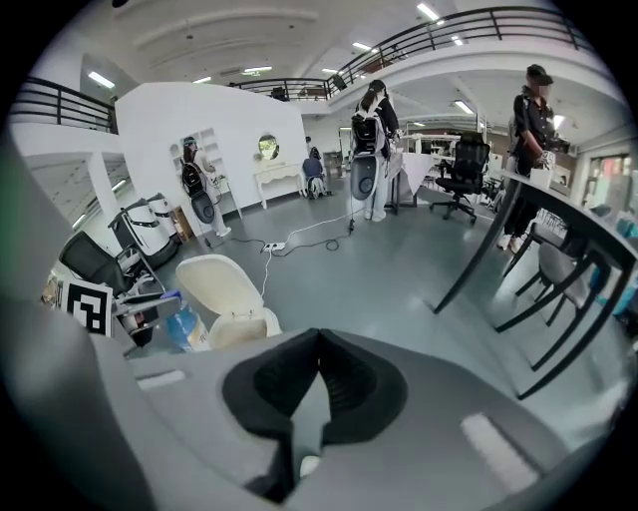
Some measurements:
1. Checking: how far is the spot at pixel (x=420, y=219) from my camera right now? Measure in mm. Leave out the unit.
1636
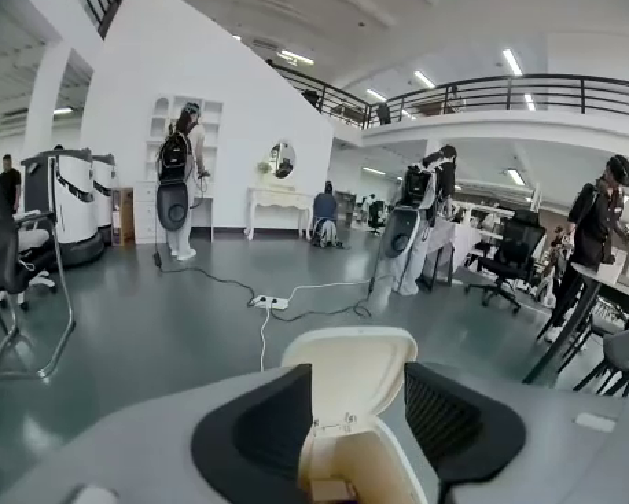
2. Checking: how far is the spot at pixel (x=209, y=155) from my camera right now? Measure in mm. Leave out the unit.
2777
